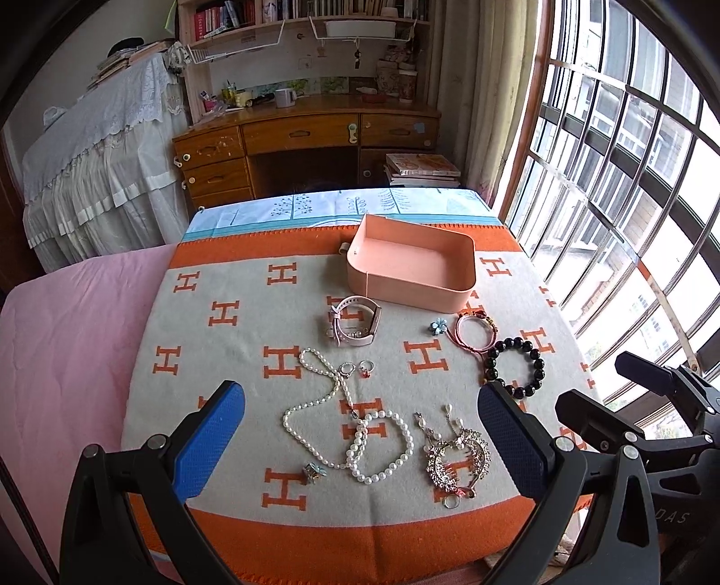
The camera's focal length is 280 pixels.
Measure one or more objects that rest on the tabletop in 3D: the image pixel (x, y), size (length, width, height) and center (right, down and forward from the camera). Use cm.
pink wristwatch: [367, 339]; [7.0, 5.6, 2.7]; [-0.5, 3.5, 34.0] cm
pink plastic box: [399, 262]; [18.9, 14.5, 4.9]; [7.4, -4.5, 39.4] cm

